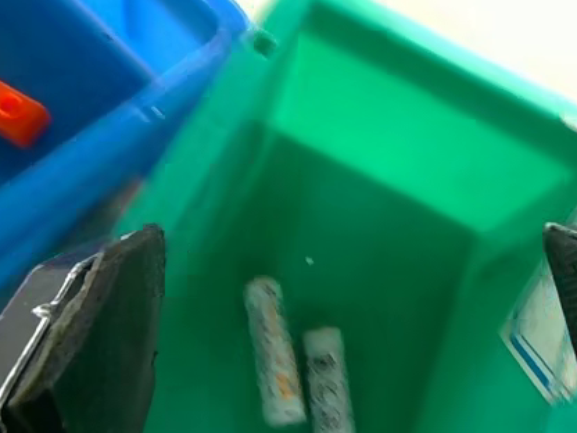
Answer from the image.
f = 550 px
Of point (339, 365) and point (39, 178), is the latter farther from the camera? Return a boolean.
False
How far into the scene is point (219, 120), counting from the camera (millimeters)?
Its depth is about 145 millimeters.
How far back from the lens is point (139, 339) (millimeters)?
Close to 83 millimeters.
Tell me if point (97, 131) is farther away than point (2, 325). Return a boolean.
True
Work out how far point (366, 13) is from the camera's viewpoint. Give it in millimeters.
Maybe 159 millimeters.
